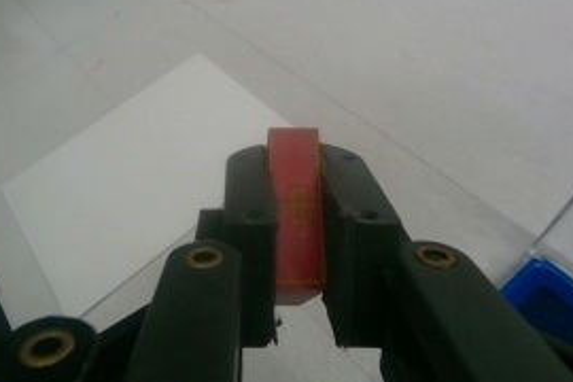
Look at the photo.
Tell which is farther away: the white paper sheet or the red block. Return JSON. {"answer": "white paper sheet"}
How big is the white paper sheet along its longest side (cm)? Return JSON. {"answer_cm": 14.5}
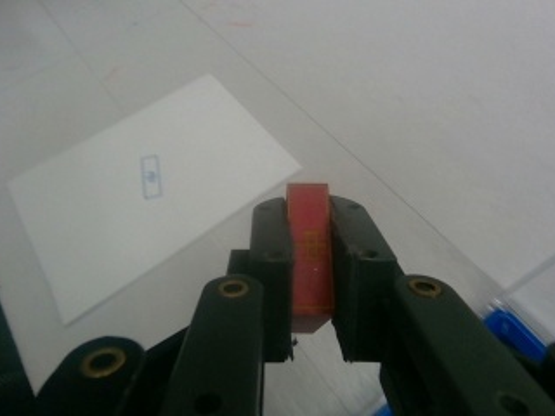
Tell which is farther away: the white paper sheet or the red block. Return JSON. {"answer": "white paper sheet"}
